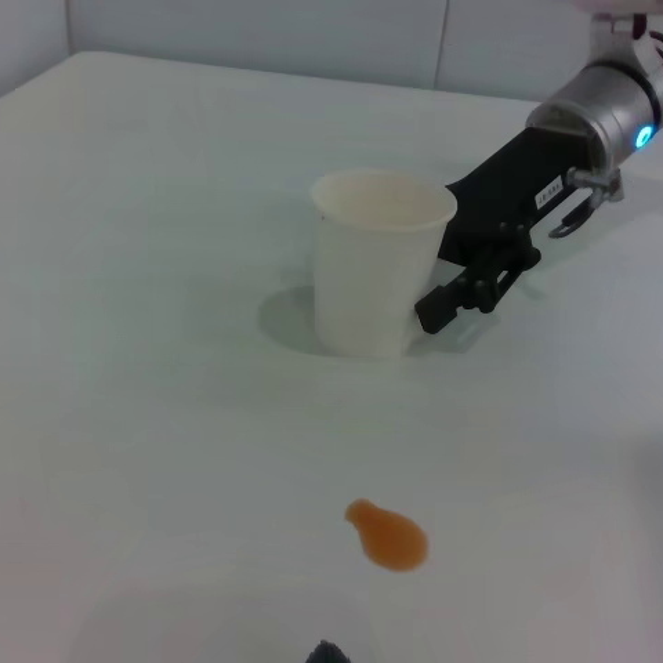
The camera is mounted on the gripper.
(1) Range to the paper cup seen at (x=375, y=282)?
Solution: 40.8 centimeters
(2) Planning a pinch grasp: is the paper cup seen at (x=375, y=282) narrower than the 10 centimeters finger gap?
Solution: yes
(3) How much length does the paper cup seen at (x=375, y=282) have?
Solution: 9.8 centimeters
